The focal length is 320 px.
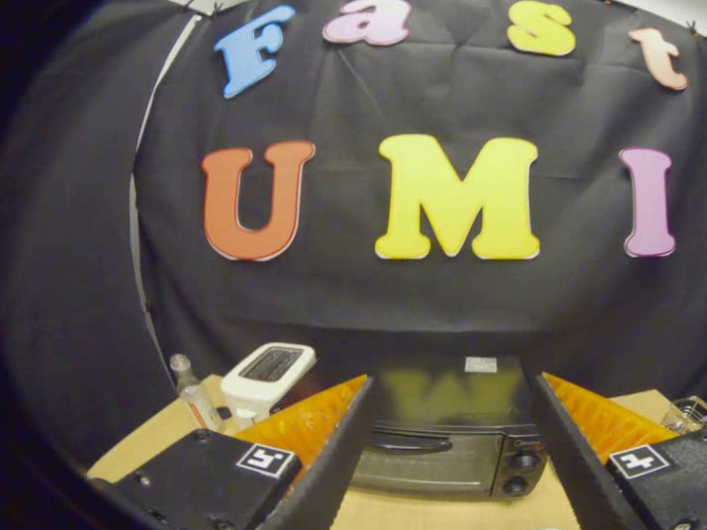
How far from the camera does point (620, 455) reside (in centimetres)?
4.9

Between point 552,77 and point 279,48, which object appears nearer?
point 552,77

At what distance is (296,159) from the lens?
73.2 cm

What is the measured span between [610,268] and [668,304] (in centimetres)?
24.1

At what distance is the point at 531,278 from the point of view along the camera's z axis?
626mm

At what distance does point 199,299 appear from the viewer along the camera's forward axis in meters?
0.841

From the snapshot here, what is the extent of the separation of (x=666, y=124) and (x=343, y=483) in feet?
3.332

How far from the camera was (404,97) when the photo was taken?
2.166 ft

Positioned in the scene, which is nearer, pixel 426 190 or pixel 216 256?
pixel 426 190

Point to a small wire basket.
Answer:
[689, 412]

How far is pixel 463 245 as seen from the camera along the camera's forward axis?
66.8cm

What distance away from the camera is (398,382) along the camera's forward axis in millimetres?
447

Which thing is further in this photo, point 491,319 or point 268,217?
point 268,217

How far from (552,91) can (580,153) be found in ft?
0.678

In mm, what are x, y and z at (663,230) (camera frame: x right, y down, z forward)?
(741, -96, 495)

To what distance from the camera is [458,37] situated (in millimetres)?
592

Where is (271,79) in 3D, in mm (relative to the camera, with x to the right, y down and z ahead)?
(-285, -570, 726)

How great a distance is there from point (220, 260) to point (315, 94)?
53.8 cm
